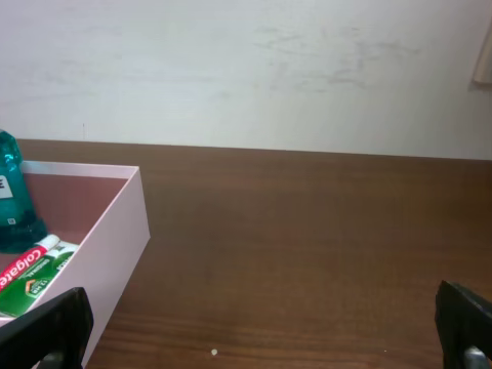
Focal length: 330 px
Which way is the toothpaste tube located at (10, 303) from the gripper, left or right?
The toothpaste tube located at (10, 303)? left.
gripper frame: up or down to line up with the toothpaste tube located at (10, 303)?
Move the gripper down.
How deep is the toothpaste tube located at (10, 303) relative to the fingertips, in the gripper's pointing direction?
12.9 cm more.
